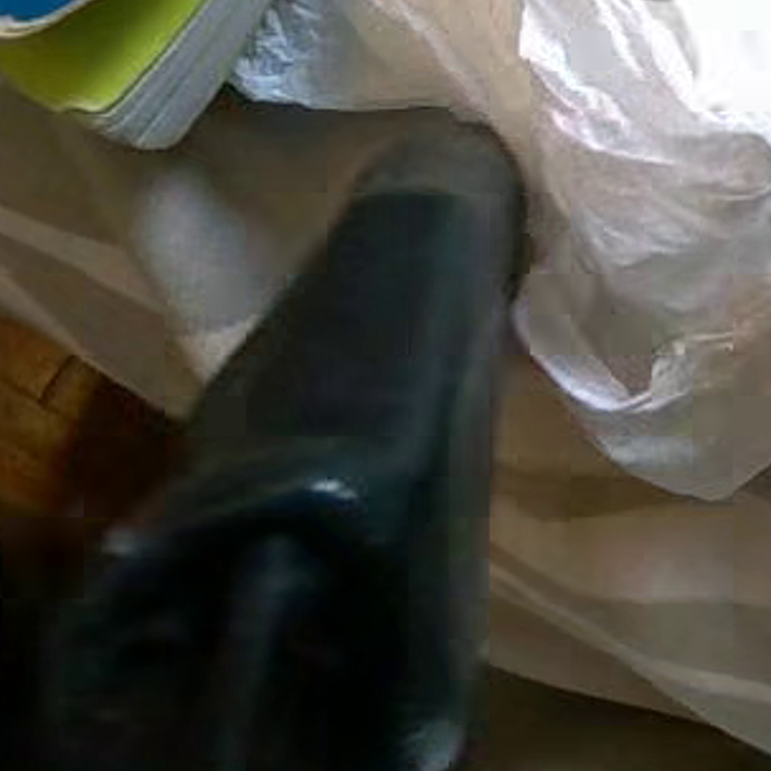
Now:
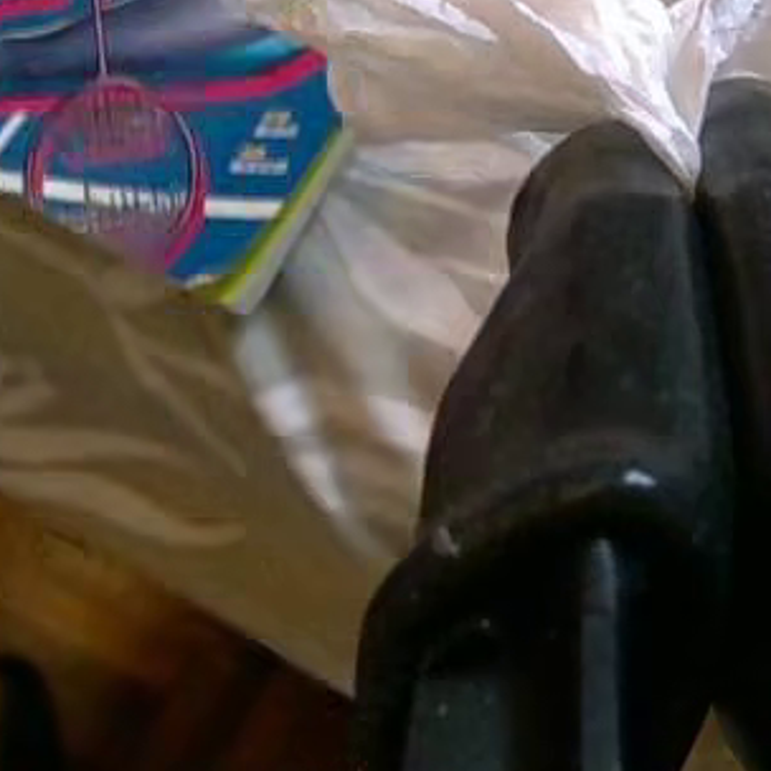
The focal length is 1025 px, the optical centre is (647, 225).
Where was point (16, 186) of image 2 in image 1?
out of view
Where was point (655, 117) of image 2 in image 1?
moved
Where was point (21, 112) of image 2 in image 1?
out of view
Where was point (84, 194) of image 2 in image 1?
out of view
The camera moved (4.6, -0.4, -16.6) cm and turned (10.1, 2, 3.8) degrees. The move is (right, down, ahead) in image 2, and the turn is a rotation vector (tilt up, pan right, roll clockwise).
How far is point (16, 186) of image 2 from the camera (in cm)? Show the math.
Same point in image 1: out of view, so can't triangulate
Depth ~ 24.1 cm
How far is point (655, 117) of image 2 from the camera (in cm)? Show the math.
Same point in image 1: it moved, so can't triangulate
Depth ~ 8.3 cm
